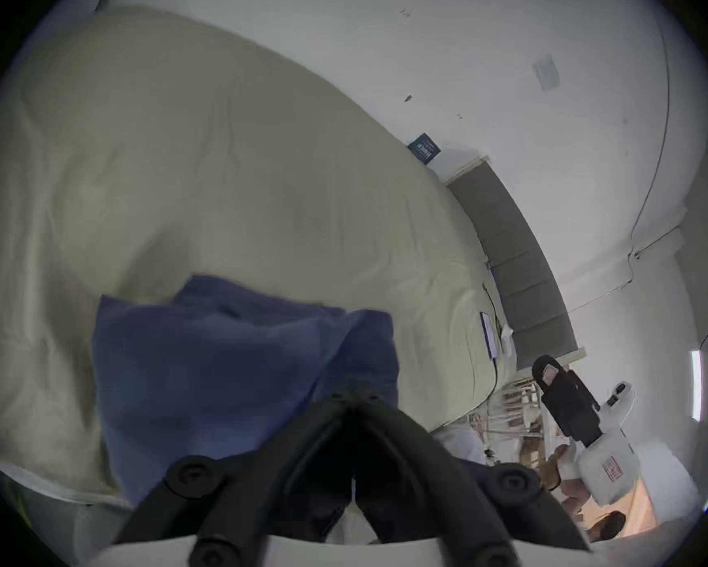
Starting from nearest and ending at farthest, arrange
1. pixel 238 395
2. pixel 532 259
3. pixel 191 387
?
pixel 191 387
pixel 238 395
pixel 532 259

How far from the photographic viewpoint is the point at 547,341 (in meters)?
0.72

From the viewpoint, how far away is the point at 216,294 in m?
0.16

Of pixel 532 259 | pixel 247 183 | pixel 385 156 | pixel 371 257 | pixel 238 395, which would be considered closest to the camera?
pixel 238 395

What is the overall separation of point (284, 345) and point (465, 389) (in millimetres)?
431

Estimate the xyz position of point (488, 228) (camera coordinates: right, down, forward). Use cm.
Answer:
(68.2, -28.3, 103.1)

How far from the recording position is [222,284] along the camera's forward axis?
0.17 m

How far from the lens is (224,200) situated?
201 mm

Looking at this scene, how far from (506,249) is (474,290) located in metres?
0.43

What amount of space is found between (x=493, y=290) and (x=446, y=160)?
2.782 ft

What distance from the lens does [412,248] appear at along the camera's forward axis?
0.47m

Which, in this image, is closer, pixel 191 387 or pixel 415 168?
pixel 191 387

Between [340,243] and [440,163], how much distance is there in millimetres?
1268

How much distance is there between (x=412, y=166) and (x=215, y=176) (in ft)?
2.76

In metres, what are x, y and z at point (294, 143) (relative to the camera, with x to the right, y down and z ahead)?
(-0.097, -0.226, 0.325)

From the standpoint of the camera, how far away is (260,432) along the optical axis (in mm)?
135

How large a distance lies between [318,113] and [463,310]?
621 mm

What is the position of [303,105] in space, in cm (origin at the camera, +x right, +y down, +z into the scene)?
(-11.6, -40.5, 41.9)

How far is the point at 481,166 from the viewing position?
3.716 ft

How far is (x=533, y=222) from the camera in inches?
59.12

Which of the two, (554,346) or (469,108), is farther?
(469,108)

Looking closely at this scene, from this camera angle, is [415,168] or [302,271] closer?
[302,271]

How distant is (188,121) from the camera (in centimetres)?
19.0
